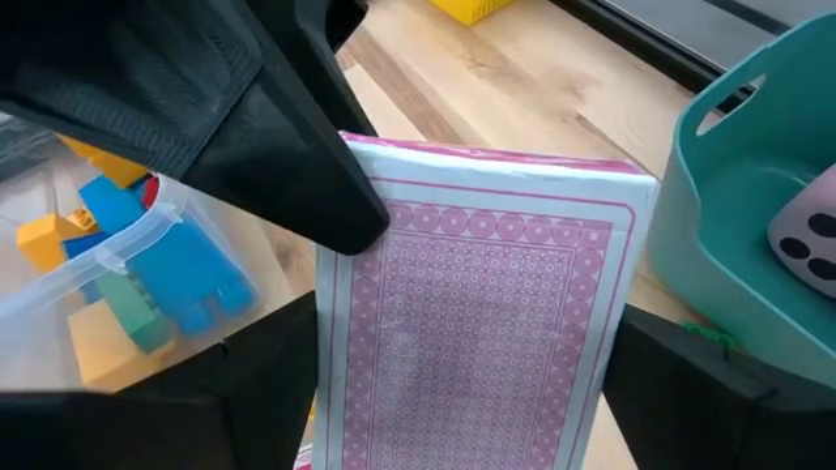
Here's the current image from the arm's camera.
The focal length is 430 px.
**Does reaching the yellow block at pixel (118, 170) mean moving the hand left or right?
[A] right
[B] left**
B

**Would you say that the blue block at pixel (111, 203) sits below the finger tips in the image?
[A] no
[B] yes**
A

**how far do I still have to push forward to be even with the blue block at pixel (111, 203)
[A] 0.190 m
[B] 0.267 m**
B

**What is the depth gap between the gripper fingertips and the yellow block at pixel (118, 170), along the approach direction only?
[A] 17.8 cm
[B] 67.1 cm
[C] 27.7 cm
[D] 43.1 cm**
C

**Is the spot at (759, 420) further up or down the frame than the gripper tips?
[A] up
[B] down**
B

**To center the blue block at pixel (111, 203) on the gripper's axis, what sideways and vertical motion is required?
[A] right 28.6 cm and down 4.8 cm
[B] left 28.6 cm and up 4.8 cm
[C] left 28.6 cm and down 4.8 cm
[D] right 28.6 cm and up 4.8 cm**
C

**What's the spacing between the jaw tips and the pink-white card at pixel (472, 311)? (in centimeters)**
1.9 cm

